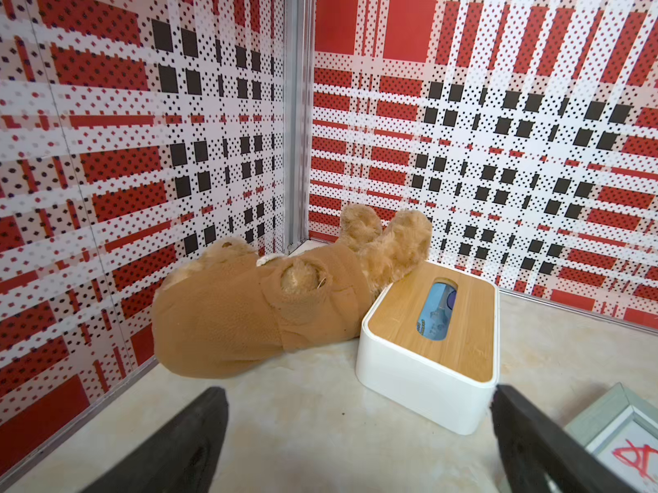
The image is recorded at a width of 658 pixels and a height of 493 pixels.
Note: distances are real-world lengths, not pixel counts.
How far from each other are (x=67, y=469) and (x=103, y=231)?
0.565ft

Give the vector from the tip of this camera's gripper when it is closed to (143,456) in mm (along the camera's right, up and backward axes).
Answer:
(-52, 4, 27)

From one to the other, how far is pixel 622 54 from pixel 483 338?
1.353 feet

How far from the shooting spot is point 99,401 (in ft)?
1.010

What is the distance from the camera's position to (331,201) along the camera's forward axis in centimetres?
57.0

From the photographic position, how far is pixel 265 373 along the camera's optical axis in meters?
0.284

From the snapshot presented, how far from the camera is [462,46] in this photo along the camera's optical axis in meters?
0.393

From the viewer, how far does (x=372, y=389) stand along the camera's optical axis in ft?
0.887

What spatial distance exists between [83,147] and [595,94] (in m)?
0.599

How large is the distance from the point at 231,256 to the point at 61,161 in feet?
0.463

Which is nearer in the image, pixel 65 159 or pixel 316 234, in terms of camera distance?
pixel 65 159

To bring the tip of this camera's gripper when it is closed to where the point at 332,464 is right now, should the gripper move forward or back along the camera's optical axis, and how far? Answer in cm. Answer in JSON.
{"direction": "forward", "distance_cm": 11.8}

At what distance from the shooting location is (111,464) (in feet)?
0.707

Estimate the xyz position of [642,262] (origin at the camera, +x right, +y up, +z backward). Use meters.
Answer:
(0.507, -0.024, -0.397)

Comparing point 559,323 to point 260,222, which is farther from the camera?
point 260,222

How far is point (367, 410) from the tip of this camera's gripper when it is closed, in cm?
18.4

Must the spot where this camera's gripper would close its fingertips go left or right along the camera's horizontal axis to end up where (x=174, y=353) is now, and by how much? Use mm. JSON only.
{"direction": "left", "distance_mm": 147}

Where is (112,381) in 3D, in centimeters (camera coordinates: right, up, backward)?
(-22.6, -13.3, -31.6)

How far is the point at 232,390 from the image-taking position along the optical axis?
267mm

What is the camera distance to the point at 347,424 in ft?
0.789

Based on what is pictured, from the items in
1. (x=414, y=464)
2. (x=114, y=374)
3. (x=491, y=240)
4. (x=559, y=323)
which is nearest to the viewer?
(x=414, y=464)

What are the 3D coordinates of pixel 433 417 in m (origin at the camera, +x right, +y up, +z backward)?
(0.095, -0.144, -0.241)

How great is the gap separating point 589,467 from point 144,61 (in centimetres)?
37.7

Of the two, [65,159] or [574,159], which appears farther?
[574,159]

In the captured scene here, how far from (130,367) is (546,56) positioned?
649 millimetres

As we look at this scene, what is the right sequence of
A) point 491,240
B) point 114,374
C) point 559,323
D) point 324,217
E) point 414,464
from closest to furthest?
1. point 414,464
2. point 114,374
3. point 559,323
4. point 491,240
5. point 324,217

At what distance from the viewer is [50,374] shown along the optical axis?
265mm
